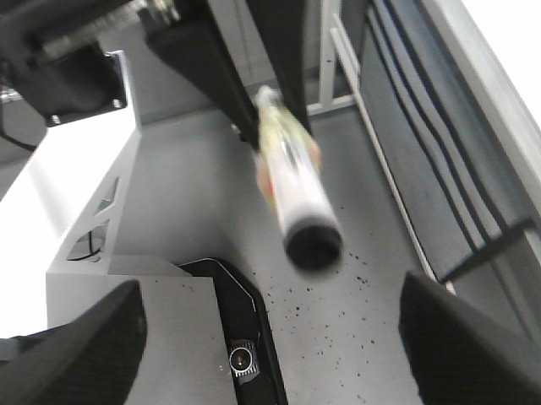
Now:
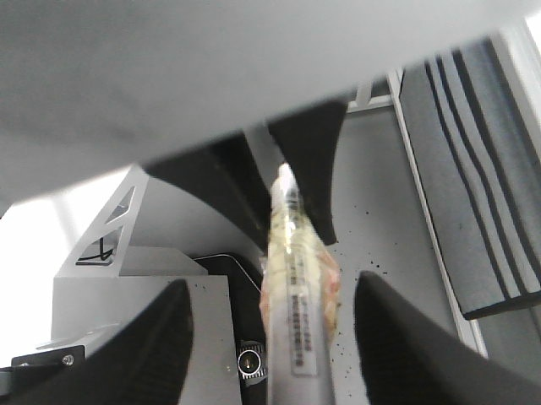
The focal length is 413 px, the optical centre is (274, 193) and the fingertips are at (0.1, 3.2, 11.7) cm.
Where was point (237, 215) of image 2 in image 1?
[231, 106]
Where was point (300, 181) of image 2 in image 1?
[279, 70]
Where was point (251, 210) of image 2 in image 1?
[243, 102]
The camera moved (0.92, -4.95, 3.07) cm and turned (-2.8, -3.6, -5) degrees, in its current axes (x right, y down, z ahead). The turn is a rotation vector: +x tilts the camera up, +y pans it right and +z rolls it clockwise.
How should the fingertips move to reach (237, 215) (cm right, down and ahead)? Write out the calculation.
Match in image 1: (231, 106)
Lens distortion: small
With the camera's turn undone = (231, 106) rotated by (2.8, 3.6, 5) degrees = (265, 83)
Parallax in y = 83 - 215 = -132 px
Pixels from centre = 83 - 193 = -110 px
Depth = (focal length * move down - pixels from centre * move ahead) / parallax = (413 * (-4.95) - (-110) * 3.07) / (-132) = (-2044.35 - (-337.7)) / (-132) = -1706.65 / (-132) = 12.9 cm
Right of the camera = (x - centre x) * depth / focal length = (237 - 274) * 12.9 / 413 = -1.2 cm
Down from the camera = (y - centre y) * depth / focal length = (215 - 193) * 12.9 / 413 = 0.7 cm
From the fingertips = (right, down, depth) - fingertips = (-1.2, 0.7, 12.9) - (0.1, 3.2, 11.7) = (-1.3, -2.5, 1.2) cm
Between the fingers? no
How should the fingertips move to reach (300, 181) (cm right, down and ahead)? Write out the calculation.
Match in image 1: (279, 70)
Lens distortion: small
With the camera's turn undone = (279, 70) rotated by (2.8, 3.6, 5) degrees = (317, 49)
Parallax in y = 49 - 181 = -132 px
Pixels from centre = 49 - 193 = -144 px
Depth = (focal length * move down - pixels from centre * move ahead) / parallax = (413 * (-4.95) - (-144) * 3.07) / (-132) = (-2044.35 - (-442.08)) / (-132) = -1602.27 / (-132) = 12.1 cm
Right of the camera = (x - centre x) * depth / focal length = (300 - 274) * 12.1 / 413 = 0.8 cm
Down from the camera = (y - centre y) * depth / focal length = (181 - 193) * 12.1 / 413 = -0.4 cm
From the fingertips = (right, down, depth) - fingertips = (0.8, -0.4, 12.1) - (0.1, 3.2, 11.7) = (0.7, -3.6, 0.4) cm
Between the fingers? no
